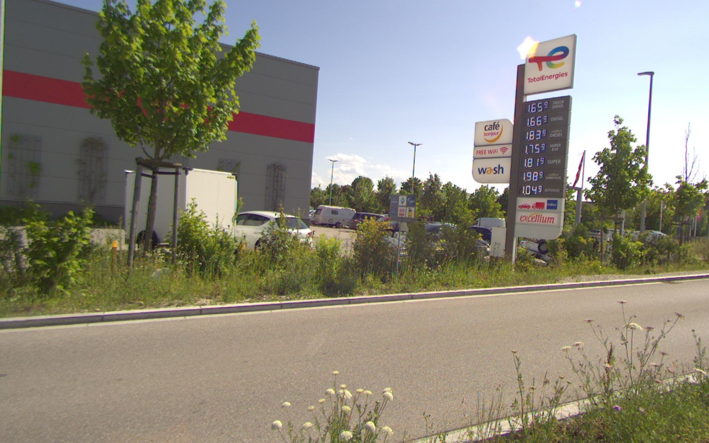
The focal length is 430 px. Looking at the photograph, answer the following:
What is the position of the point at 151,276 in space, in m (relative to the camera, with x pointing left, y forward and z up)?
(3.13, 6.94, -0.82)

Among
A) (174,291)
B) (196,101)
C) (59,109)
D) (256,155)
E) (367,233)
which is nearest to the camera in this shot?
(174,291)

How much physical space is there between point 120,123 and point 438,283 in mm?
6498

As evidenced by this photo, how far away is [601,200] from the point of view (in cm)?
1562

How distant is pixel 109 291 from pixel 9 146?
16643mm

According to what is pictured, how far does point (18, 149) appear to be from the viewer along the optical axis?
18.9 m

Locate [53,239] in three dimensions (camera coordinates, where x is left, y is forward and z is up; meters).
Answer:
(4.30, 6.53, -0.25)

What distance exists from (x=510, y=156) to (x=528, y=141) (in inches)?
24.9

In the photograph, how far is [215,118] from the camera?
332 inches

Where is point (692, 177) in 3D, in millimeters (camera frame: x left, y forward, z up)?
(-13879, 16939, 1750)

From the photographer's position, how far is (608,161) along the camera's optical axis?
15.7 metres

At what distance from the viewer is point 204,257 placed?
8.31 m

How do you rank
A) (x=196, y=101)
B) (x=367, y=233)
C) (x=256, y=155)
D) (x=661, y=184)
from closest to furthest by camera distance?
(x=196, y=101)
(x=367, y=233)
(x=661, y=184)
(x=256, y=155)

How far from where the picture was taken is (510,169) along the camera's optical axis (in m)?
12.4

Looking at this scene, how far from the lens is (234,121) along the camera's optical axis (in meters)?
22.6

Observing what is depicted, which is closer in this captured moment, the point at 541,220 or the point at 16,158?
the point at 541,220

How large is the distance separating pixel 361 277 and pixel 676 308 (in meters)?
5.39

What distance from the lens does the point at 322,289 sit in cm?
725

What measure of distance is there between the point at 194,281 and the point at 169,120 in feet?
8.53

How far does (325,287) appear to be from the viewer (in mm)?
7339

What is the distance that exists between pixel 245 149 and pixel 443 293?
57.9 ft

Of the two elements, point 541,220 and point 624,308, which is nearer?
point 624,308

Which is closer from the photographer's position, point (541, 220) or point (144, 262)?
point (144, 262)
